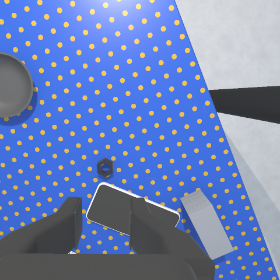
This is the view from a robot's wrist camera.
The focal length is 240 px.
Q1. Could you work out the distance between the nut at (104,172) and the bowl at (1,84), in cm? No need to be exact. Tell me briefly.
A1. ~21 centimetres

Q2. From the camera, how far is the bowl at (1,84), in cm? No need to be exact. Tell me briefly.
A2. About 36 centimetres.

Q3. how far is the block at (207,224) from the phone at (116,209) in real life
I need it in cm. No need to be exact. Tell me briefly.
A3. Roughly 15 centimetres in a straight line.

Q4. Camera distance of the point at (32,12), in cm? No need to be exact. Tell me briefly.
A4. Its depth is about 34 centimetres.

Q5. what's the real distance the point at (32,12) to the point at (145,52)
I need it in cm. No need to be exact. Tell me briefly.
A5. Somewhere around 18 centimetres.

